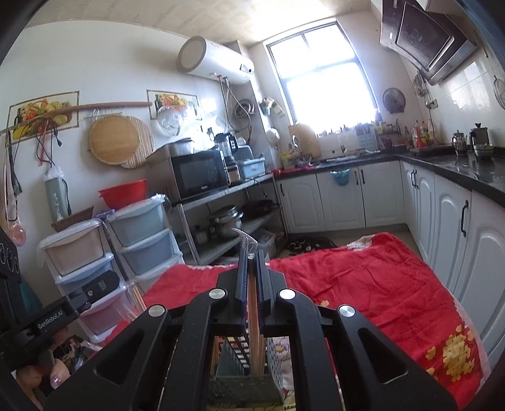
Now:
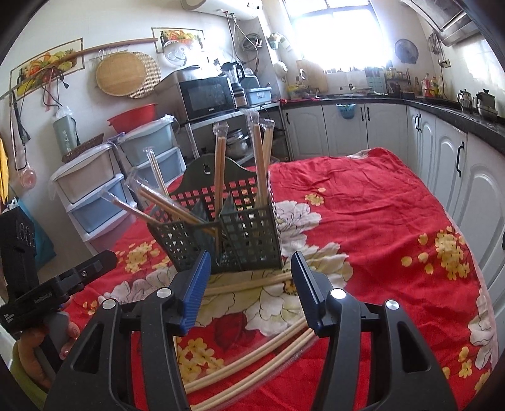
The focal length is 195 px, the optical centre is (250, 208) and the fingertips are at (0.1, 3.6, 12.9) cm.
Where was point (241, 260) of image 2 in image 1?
[239, 399]
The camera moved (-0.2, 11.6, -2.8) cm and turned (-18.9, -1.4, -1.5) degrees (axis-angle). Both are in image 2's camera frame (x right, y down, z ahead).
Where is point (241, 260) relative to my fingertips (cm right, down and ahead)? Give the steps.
In image 1: (239, 399)
Lens distortion: too large to triangulate
Depth by eye ≈ 26.3 cm
Right of the camera ≈ -1.3 cm
Down from the camera ≈ 7.3 cm
Offset = (right, down, depth) - fingertips = (-1.3, 7.3, 26.3) - (0.1, 3.6, 12.9) = (-1.4, 3.7, 13.4) cm
Between the fingers? no
